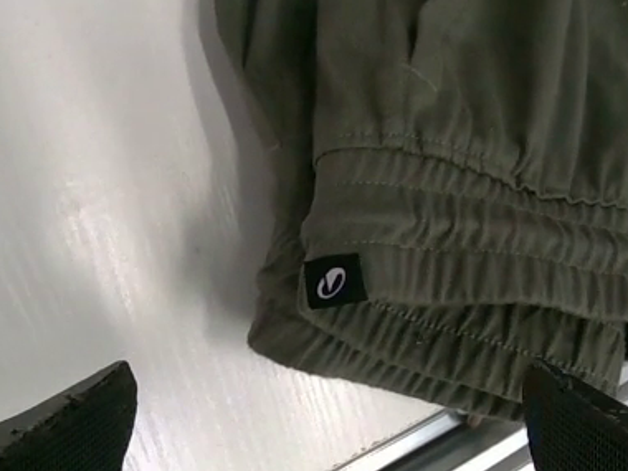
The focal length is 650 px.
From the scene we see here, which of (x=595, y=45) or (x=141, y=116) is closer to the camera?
(x=141, y=116)

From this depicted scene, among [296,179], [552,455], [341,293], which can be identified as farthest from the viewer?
[296,179]

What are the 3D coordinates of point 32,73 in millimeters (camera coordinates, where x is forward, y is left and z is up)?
(212, 89, 51)

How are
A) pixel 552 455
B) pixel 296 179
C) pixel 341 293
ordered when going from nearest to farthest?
pixel 552 455 < pixel 341 293 < pixel 296 179

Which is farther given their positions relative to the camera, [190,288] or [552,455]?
[190,288]

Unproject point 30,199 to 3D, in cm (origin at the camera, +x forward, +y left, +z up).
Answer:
(21.2, 9.1, 1.1)

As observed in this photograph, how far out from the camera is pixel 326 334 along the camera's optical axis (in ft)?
0.706

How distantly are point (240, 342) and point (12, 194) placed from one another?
9.3 cm

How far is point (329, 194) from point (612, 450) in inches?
4.98

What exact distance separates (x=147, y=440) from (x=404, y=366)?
0.315ft

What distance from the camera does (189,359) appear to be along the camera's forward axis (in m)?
0.235

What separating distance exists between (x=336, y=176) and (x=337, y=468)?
13.0 cm

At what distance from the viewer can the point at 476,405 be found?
0.244 m

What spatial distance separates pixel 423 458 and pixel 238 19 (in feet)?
0.650

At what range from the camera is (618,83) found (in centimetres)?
27.5

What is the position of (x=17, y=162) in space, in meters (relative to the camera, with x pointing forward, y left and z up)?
(0.210, 0.094, 0.023)

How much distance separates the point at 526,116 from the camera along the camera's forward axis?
0.781 feet

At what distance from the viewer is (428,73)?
22.9 cm

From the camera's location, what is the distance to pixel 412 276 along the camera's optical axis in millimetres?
205

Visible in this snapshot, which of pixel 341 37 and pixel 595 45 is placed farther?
pixel 595 45

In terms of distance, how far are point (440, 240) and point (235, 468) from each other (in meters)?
0.118

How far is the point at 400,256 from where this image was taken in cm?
20.3

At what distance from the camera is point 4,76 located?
20.8cm
